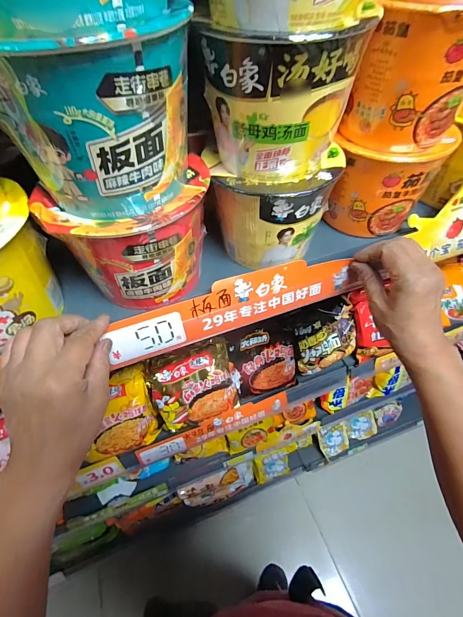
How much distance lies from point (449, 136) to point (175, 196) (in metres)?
0.281

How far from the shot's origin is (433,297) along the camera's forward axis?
30.1cm

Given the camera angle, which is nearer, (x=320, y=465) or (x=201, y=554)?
(x=320, y=465)

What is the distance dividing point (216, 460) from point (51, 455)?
2.397 feet

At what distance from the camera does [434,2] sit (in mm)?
220

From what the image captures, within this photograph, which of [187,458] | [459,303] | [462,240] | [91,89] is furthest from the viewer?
[187,458]

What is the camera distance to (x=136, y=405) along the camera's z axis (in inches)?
21.28

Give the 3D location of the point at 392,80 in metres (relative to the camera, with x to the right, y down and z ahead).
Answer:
(0.131, -0.186, 0.261)

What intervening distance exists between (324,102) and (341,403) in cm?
86.0

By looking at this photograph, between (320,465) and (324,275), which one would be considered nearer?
(324,275)

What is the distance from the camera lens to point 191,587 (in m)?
1.343

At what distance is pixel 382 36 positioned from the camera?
24.7cm

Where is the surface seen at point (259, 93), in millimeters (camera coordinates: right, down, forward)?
(19, -147, 218)

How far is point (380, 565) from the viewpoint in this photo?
3.927 feet

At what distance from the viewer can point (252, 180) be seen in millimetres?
283

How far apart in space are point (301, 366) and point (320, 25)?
0.534 m

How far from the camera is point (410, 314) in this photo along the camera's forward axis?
1.000 feet

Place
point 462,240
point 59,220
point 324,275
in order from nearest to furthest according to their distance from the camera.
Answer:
point 59,220 → point 324,275 → point 462,240

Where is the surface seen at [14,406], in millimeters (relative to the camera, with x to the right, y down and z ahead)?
(-161, 73, 238)

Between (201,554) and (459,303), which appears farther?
(201,554)

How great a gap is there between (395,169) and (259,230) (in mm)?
143

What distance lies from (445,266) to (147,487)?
2.957ft

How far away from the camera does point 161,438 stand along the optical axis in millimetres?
588
